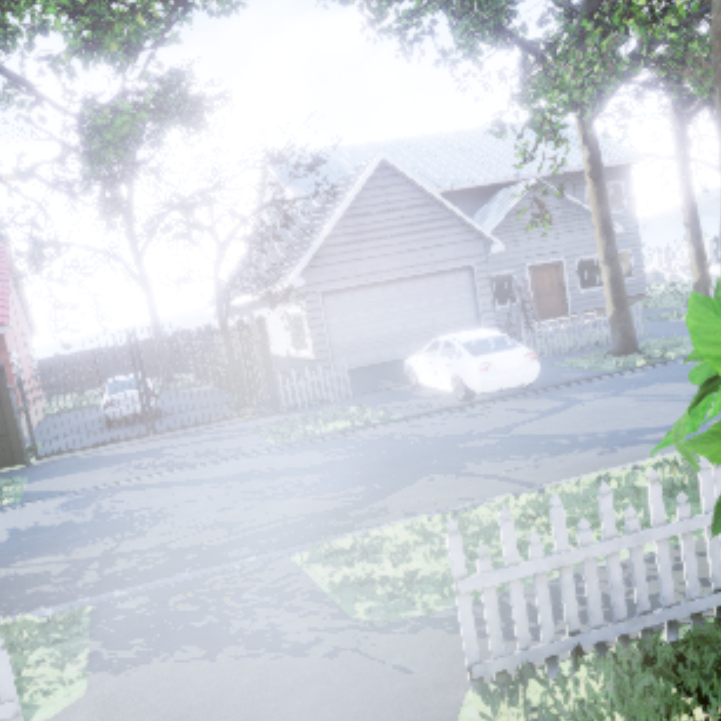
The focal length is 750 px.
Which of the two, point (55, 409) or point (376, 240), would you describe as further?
point (55, 409)

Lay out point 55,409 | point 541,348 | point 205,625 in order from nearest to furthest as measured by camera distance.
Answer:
1. point 205,625
2. point 541,348
3. point 55,409

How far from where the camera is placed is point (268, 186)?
35.6m

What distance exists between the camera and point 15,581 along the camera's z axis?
9.19 m

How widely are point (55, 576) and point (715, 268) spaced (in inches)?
1749

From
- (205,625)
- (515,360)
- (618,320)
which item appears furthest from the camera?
(618,320)

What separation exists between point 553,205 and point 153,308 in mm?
18167

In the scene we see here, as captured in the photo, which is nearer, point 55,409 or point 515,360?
point 515,360

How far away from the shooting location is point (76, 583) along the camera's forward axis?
28.8 ft

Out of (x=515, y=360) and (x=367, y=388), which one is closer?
(x=515, y=360)

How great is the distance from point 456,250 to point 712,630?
19321mm

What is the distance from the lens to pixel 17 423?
1798 cm

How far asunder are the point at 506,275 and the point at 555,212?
3205 millimetres

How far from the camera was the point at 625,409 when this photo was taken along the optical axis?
46.5 ft

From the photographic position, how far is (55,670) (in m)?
6.22

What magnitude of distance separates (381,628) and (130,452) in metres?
12.9

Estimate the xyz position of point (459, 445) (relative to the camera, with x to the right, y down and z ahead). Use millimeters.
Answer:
(1627, 1529, 13343)

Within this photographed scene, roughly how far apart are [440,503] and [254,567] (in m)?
2.78

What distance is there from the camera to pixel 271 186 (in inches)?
1383

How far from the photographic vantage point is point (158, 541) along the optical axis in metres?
10.1

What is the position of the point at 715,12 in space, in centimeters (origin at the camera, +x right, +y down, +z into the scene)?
(358, -355, 854)

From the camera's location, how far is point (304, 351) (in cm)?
2347

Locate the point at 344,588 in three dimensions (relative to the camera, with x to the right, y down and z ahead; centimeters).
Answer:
(-20, 226, 728)
